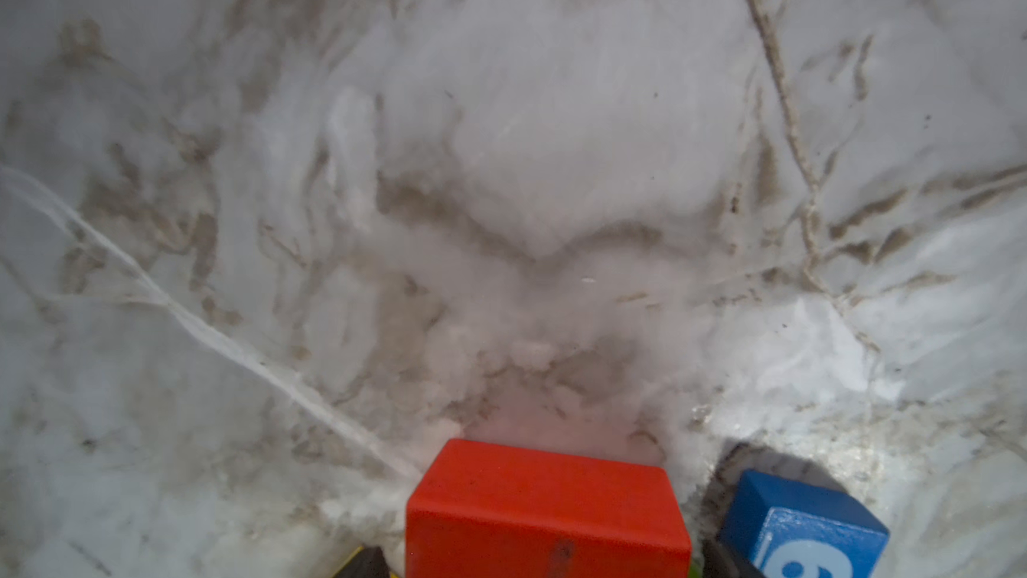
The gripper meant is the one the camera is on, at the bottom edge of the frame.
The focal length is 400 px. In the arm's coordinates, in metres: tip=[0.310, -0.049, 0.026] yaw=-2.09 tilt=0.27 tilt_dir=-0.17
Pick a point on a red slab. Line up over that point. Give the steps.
Red slab: pixel (545, 542)
Where the gripper would land: (544, 577)
Error right in the picture ≈ 0.001 m
Error up in the picture ≈ 0.014 m
Picture right, in the arm's axes = (cos(yaw), sin(yaw)) = (cos(-2.09), sin(-2.09)) = (-0.496, -0.868)
Picture up, in the arm's axes = (-sin(yaw), cos(yaw)) = (0.868, -0.496)
Move = error right * picture right + error up * picture up = 0.001 * (-0.496, -0.868) + 0.014 * (0.868, -0.496) = (0.012, -0.008) m
Goal = tip + move = (0.310, -0.049) + (0.012, -0.008) = (0.322, -0.057) m
Length of the move = sqrt(0.012^2 + (-0.008)^2) = 0.014 m
Lined up to begin with (within 0.02 m)? 0.014 < 0.02, so yes
